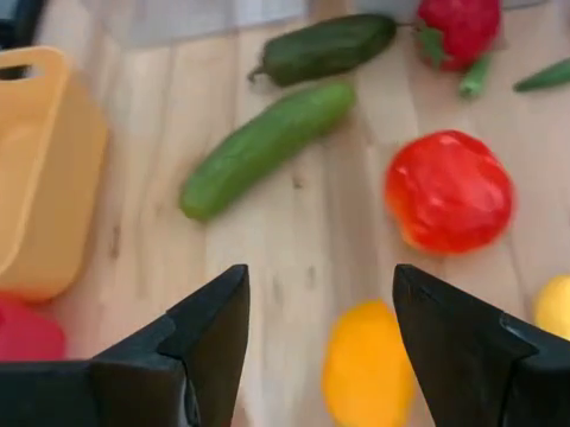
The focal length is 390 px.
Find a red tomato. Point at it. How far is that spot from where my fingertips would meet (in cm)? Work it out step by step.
Where the fingertips would meet: at (322, 284), depth ≈ 11.0 cm
Red tomato: at (450, 190), depth ≈ 22.4 cm
Forward = object depth - fingertip depth = 22.4 - 11.0 = 11.4 cm
Right of the fingertips ≈ 8.6 cm
Down from the fingertips ≈ -3.5 cm
Straight-line distance = √(forward² + right² + down²) = √(11.4² + 8.6² + (-3.5)²) = 14.7 cm
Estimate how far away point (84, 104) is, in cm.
31.7
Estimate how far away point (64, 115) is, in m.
0.287
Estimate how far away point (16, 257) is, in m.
0.237
